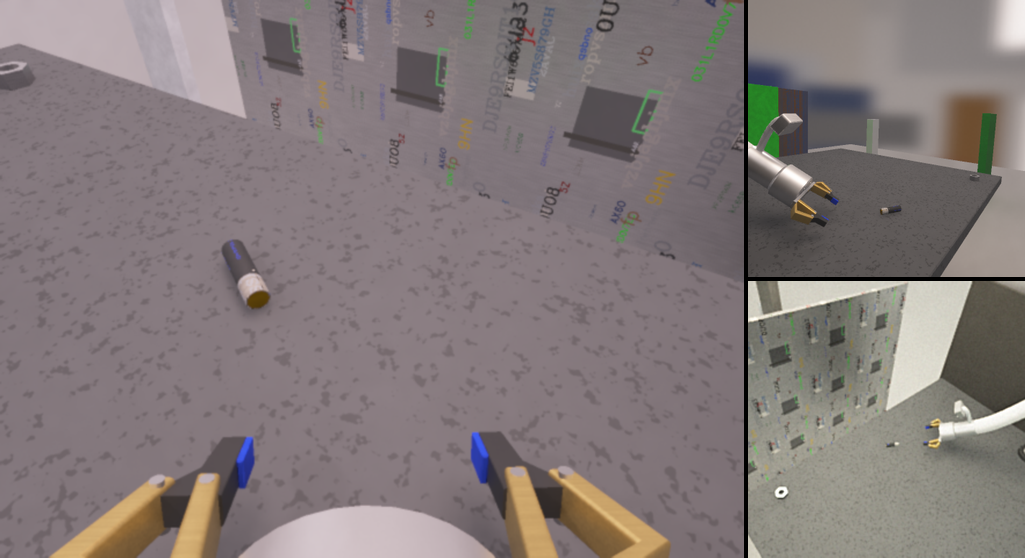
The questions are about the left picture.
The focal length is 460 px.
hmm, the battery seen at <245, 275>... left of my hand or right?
left
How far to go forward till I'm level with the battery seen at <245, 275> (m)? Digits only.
0.102
